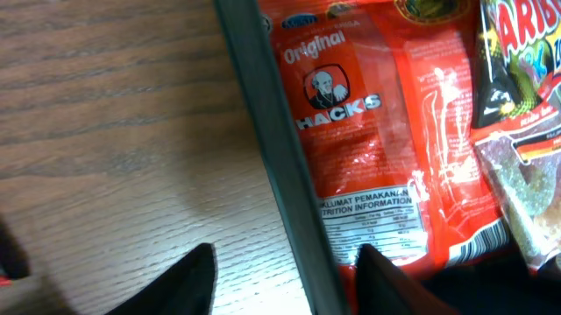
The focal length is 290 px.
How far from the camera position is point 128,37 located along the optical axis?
0.428 feet

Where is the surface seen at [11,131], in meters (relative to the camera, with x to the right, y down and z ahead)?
(-0.121, -0.012, 0.126)

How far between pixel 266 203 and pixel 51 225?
10.2 cm

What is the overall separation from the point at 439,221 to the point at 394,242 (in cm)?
2.1

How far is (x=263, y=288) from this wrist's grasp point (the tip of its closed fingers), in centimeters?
6.7

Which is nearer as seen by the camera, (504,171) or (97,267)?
(504,171)

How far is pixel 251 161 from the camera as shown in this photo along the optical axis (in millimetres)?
144

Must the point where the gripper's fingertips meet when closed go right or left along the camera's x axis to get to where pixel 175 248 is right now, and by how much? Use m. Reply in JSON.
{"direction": "left", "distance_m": 0.052}

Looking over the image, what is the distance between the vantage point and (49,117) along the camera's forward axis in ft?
0.42

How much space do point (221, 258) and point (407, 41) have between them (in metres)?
0.13

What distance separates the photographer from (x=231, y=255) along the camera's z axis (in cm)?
14.7

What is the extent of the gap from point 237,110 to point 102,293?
0.367ft

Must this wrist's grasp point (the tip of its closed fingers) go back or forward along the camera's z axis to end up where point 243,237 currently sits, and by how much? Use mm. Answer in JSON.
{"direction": "forward", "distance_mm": 52}

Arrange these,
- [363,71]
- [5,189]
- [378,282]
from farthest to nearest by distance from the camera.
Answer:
[5,189]
[363,71]
[378,282]

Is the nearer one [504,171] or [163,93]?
[504,171]

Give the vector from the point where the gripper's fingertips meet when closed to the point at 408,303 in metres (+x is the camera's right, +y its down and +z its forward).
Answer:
(0.027, -0.004, -0.037)

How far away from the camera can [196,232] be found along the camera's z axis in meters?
0.14

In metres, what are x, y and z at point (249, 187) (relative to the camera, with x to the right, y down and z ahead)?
(-0.017, 0.015, 0.145)

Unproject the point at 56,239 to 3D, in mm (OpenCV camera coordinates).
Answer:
(-107, 39, 133)

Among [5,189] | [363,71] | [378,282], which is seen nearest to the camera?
[378,282]

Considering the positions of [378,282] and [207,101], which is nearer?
[378,282]

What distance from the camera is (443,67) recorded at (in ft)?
0.35

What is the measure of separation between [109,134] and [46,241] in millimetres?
59

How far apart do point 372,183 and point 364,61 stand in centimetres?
4.7

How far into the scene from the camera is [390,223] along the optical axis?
0.11m

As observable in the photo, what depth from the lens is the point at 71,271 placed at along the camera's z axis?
135mm

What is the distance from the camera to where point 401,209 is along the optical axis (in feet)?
0.37
